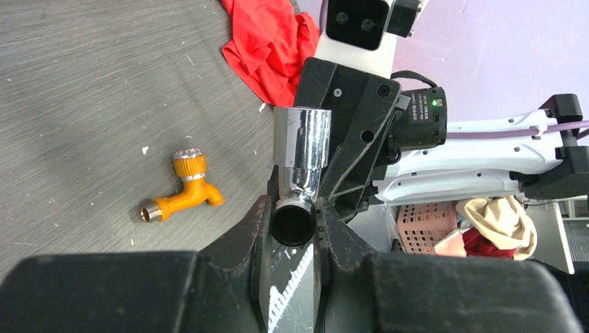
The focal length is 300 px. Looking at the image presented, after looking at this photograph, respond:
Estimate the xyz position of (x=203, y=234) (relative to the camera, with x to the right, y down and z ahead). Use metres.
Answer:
(-0.120, 0.087, 0.397)

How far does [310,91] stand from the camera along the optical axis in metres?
0.201

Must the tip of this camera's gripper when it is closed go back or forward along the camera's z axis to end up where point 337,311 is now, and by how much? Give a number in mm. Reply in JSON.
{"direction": "back", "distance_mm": 86}

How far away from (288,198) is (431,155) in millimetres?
257

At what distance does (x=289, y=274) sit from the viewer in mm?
516

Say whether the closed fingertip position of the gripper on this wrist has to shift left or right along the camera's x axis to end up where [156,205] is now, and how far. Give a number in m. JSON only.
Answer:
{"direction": "left", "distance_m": 0.150}

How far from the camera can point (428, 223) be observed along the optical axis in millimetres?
867

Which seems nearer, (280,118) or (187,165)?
(280,118)

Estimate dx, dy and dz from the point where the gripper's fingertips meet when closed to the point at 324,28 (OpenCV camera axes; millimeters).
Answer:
(24, -119, 67)

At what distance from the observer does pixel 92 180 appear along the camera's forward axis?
0.998ft

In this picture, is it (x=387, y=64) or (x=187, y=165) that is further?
(x=187, y=165)

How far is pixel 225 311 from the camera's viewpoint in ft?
0.188

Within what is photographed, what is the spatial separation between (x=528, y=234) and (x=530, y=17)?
1.796ft

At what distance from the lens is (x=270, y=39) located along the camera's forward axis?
1.675 ft

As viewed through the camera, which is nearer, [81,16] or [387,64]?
[387,64]

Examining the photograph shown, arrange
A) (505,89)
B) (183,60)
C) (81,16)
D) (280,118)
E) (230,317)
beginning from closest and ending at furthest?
(230,317) < (280,118) < (81,16) < (183,60) < (505,89)

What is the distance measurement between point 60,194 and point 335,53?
11.09 inches

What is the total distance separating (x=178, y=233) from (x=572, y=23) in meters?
0.728

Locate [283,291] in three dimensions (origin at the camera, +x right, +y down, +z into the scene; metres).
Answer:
(-0.018, 0.204, 0.494)

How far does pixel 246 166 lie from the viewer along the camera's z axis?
0.477 m

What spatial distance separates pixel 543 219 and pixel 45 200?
3.729 ft

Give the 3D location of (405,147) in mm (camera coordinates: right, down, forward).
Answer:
(108, -20, 290)

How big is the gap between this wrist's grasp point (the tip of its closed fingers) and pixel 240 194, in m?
0.321

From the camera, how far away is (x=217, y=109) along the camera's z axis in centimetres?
45.0

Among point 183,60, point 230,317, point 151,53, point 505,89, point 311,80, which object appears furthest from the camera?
point 505,89

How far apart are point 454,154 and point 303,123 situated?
264 millimetres

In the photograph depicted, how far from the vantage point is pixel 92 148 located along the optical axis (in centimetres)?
30.8
